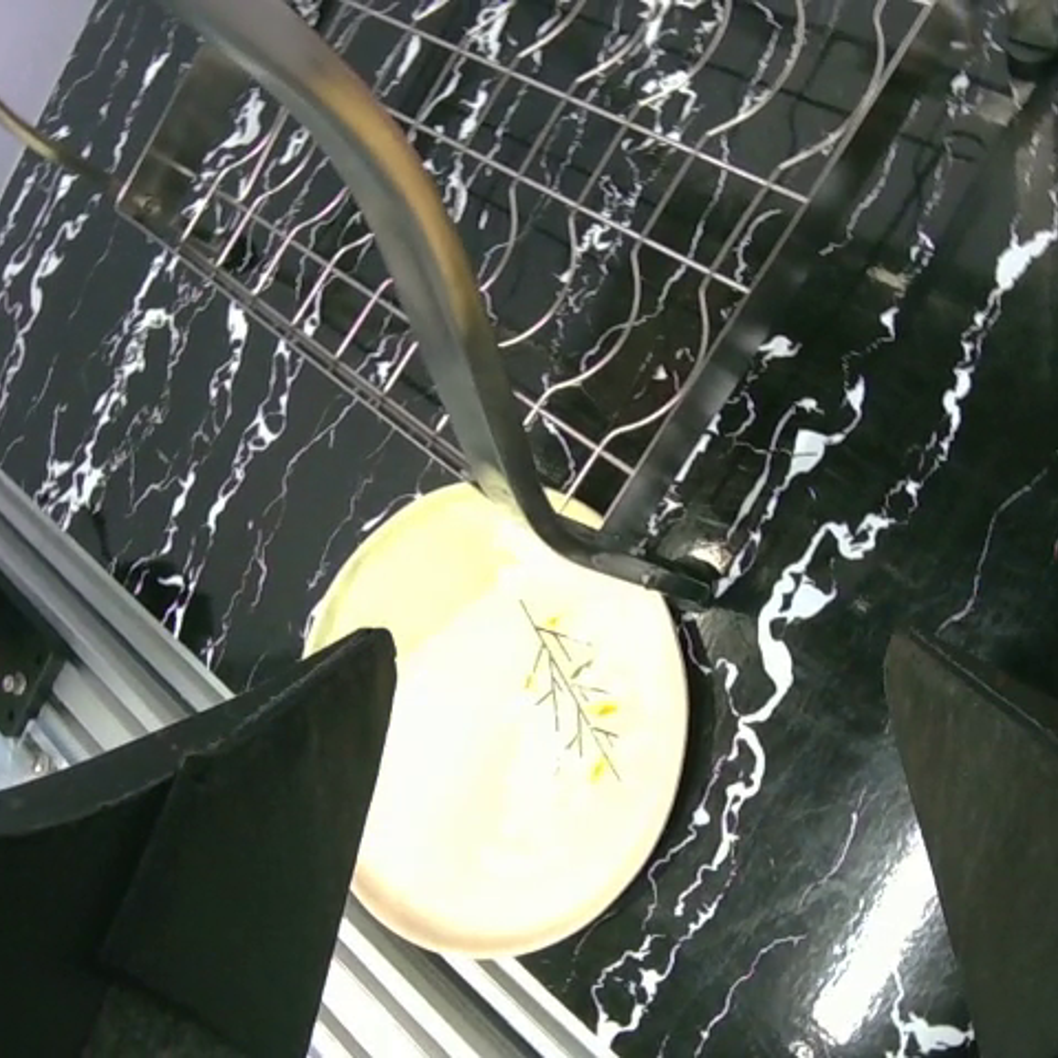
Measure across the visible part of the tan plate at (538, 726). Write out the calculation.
True size ≈ 20.7 cm
Edge pixels: (462, 486), (550, 943)
Size in pixels = √((550 − 462)² + (943 − 486)²) = 465 px
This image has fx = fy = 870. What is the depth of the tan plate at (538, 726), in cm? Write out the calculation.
Distance from the camera = focal length × true size ÷ size in pixels = 870 × 20.7 ÷ 465 = 38.7 cm
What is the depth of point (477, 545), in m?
0.410
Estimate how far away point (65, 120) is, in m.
0.643
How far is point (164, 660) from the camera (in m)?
0.500
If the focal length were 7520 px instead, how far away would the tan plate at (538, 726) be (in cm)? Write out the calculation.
Distance from the camera = focal length × true size ÷ size in pixels = 7520 × 20.7 ÷ 465 = 334.8 cm
